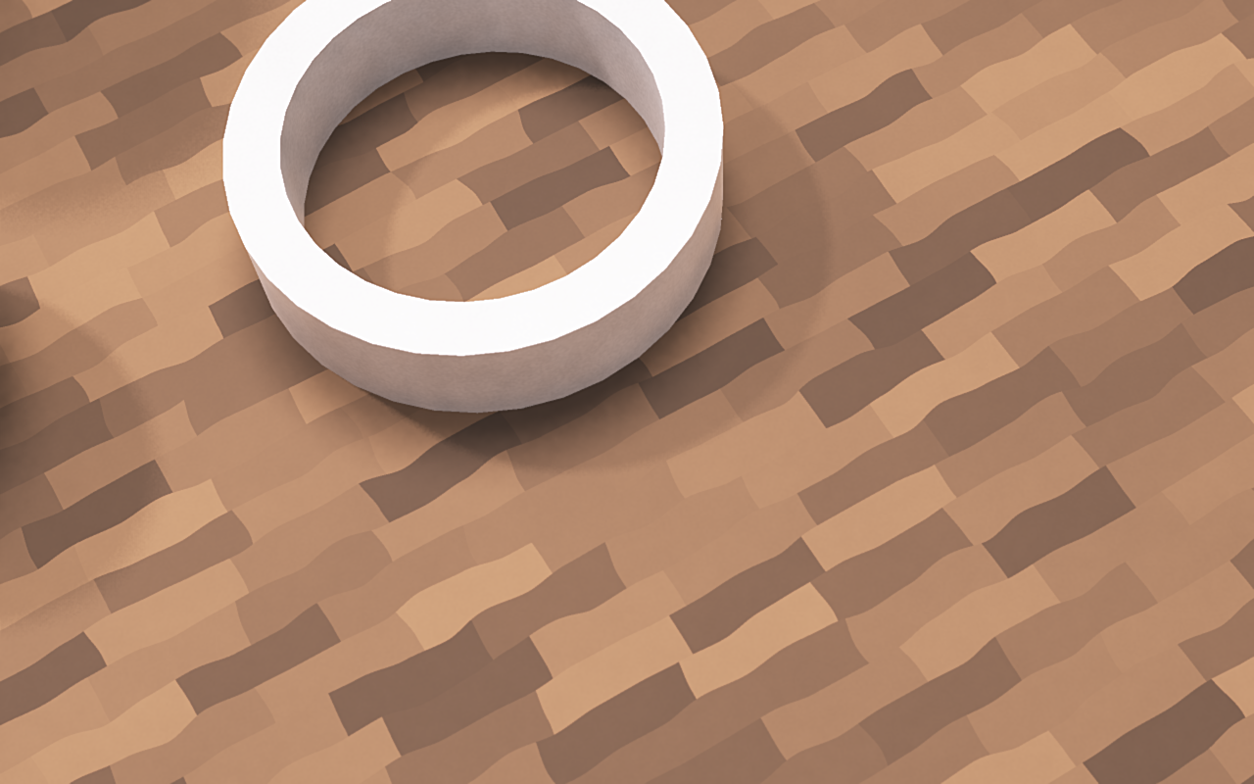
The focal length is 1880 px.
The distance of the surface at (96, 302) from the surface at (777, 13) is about 16 centimetres.
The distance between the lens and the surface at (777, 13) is 41 centimetres.
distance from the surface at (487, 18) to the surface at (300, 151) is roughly 5 centimetres
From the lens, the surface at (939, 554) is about 35 centimetres away.
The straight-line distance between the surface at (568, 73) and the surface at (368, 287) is 8 centimetres.
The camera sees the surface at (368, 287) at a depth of 35 centimetres.
